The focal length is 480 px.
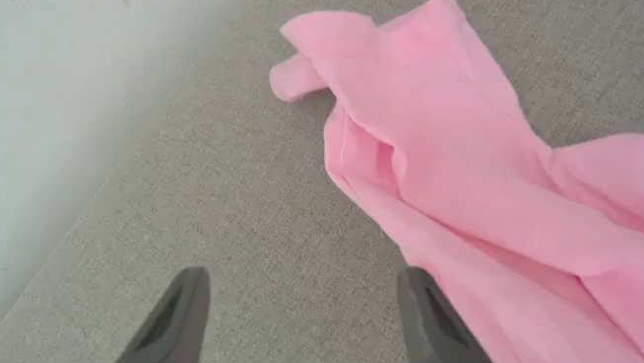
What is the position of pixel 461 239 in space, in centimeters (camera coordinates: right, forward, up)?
(6.4, 22.4, -2.7)

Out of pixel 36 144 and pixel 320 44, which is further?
pixel 36 144

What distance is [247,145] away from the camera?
0.993 feet

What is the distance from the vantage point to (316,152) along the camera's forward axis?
0.928 ft

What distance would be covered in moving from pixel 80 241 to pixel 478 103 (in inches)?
10.22

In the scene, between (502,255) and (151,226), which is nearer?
(502,255)

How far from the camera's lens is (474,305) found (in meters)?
0.196

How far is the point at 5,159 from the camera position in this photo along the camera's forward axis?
36.3cm

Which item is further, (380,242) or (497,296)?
(380,242)

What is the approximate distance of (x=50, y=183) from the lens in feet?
1.334

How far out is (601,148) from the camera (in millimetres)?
223

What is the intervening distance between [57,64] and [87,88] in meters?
0.032

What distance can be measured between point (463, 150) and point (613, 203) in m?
0.070

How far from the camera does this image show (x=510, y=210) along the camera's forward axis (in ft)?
0.710

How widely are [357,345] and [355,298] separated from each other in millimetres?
23

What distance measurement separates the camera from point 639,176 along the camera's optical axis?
0.689 feet

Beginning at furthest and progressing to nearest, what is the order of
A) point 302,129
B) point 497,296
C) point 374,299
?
point 302,129 > point 374,299 > point 497,296

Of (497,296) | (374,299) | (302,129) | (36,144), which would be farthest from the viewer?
(36,144)

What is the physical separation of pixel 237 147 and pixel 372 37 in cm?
10.4

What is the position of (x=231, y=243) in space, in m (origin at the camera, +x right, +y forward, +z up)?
(-0.052, 0.275, -0.035)

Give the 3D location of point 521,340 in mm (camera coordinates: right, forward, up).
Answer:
(77, 183, -61)

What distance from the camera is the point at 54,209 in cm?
42.4

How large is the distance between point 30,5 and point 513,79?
30.1cm
